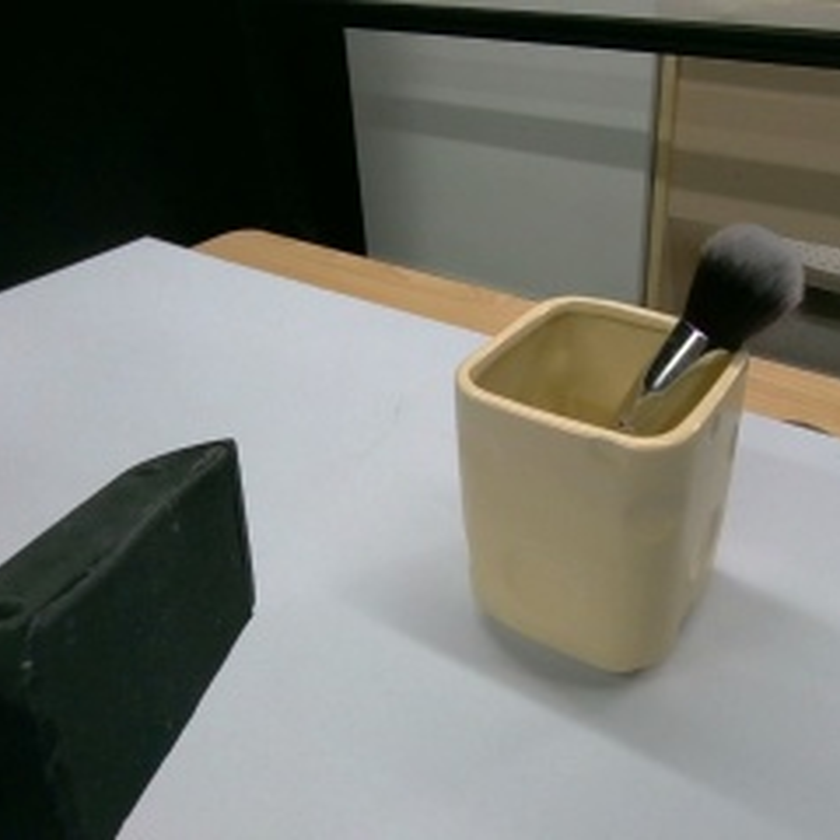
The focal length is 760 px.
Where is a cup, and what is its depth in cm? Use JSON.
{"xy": [600, 481], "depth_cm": 22.3}
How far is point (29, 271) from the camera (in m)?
1.377
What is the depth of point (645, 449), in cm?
21.3
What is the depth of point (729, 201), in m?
1.458
